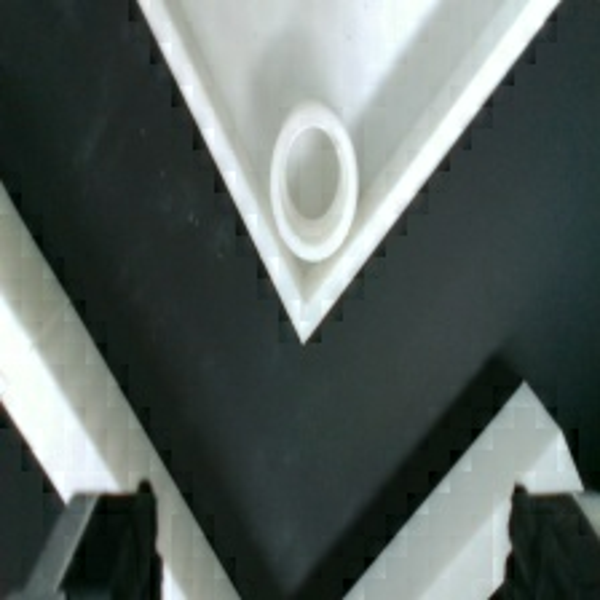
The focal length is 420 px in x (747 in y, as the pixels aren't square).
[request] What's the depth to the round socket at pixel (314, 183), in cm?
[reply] 18.0 cm or so.
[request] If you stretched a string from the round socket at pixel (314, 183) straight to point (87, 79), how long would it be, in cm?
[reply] I'd say 9.6 cm.
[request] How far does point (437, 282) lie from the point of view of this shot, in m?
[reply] About 0.192 m from the camera.
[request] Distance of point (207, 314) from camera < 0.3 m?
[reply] yes
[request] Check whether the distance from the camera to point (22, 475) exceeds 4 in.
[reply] yes
